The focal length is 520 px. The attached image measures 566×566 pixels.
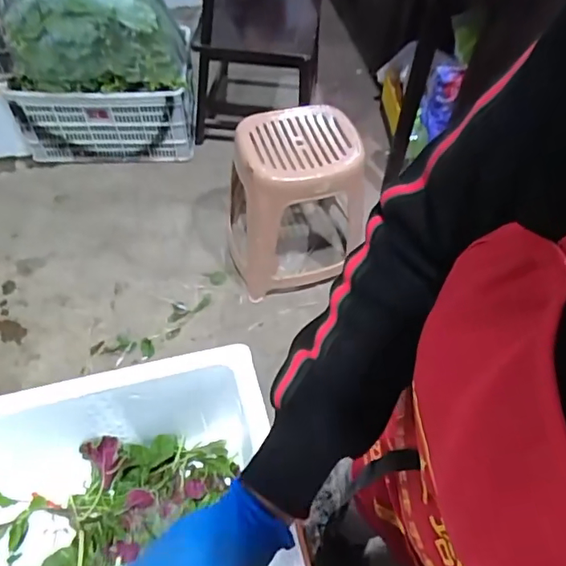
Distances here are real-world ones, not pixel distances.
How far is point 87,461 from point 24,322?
2.612 ft

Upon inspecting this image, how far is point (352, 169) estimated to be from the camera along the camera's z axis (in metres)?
1.389

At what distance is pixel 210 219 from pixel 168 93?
45.6 centimetres

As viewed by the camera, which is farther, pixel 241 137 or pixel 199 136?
pixel 199 136

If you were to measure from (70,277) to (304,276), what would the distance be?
0.764 metres

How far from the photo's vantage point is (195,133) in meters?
2.018

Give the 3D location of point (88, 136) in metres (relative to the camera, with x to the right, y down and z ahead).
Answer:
(-0.711, -0.539, 1.895)

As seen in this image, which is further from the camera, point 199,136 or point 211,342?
point 199,136

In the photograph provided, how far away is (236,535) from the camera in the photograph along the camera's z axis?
1.074 feet

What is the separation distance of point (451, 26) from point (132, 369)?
5.190ft

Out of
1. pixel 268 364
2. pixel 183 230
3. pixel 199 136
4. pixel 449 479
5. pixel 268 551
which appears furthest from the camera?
pixel 199 136

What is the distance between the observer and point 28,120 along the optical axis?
1.815m

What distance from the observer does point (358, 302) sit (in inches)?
13.95

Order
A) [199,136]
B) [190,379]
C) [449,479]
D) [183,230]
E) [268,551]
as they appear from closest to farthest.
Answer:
[449,479], [268,551], [190,379], [183,230], [199,136]

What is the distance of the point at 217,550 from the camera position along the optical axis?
0.324 metres

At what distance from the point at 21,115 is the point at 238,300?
1.001 m

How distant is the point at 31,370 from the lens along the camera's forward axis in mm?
1533

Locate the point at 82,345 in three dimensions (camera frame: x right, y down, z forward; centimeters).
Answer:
(-60.2, 18.7, 157.2)

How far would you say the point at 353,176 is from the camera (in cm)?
139.3

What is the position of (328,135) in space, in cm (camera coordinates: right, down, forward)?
(12.5, -40.3, 140.1)

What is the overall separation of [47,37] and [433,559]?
1702 mm

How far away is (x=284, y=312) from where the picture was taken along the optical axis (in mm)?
1637

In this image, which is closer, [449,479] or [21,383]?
[449,479]
